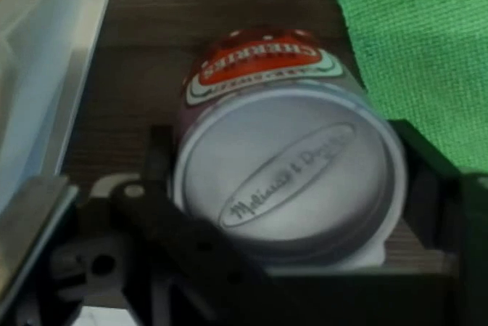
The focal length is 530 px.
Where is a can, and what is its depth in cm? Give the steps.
Location: (290, 173)
Edges: (176, 135), (404, 160)
Span in pixels = sqrt((404 - 176)^2 + (160 - 135)^2) = 229 px
True span ≈ 6.0 cm
Distance from the camera = focal length * true span / span in pixels = 530 * 6.0 / 229 = 13.9 cm
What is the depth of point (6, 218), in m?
0.109
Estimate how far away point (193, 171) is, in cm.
13.8
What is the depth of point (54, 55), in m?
0.175
